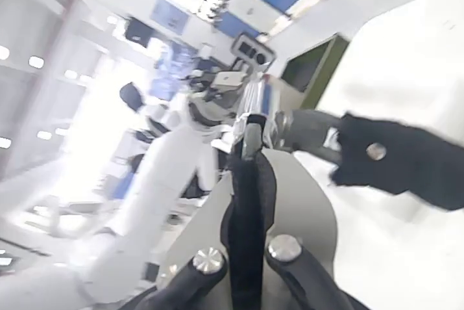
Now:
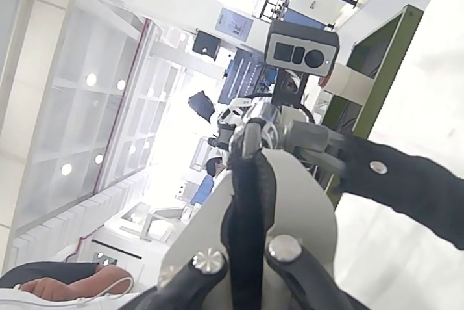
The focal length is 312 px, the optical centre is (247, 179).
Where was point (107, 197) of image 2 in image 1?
[10, 187]
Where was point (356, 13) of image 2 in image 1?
[290, 26]
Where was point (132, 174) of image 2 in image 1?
[42, 163]
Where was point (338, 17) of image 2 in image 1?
[273, 27]
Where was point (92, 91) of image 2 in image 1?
[1, 66]
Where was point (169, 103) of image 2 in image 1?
[89, 89]
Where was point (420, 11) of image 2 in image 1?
[346, 40]
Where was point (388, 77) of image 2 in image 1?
[316, 95]
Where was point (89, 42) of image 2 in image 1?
[3, 10]
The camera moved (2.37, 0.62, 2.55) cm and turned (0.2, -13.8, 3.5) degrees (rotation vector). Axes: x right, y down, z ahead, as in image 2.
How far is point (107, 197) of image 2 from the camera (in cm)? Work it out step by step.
Same point in image 1: (10, 187)
Lens distortion: too large to triangulate
Depth by eye ≈ 590.4 cm
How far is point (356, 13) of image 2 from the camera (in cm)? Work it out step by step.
Same point in image 1: (290, 26)
Lens distortion: small
Corrected for the turn = (290, 26) rotated by (-0.2, 13.8, -3.5) degrees = (360, 13)
Disparity in x = 360 - 356 = 4 px, too small to triangulate
Depth by eye ≈ 388.9 cm
